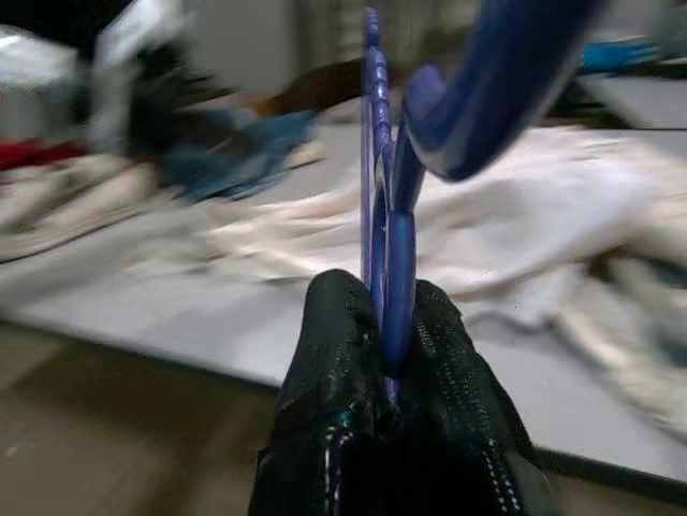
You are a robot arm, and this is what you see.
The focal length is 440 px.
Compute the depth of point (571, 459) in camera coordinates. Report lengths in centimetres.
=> 20.4
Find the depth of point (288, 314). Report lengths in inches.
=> 12.5
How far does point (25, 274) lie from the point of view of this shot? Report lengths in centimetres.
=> 39.6
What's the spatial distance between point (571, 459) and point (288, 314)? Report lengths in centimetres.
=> 19.5
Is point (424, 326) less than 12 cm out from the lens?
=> Yes.
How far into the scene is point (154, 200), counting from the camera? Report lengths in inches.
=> 22.0
